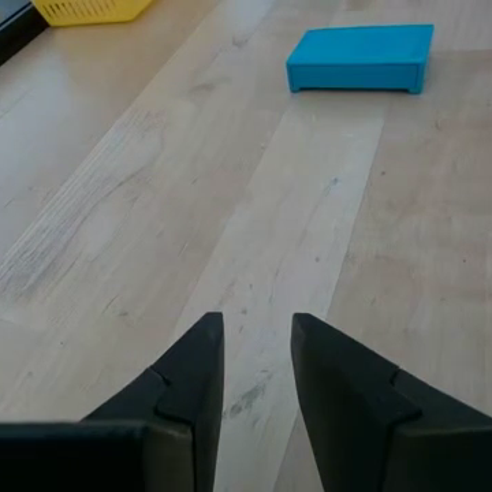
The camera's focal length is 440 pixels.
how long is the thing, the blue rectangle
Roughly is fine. My estimate is 6 centimetres.
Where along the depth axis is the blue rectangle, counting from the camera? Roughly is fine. It's roughly 20 centimetres from the lens.
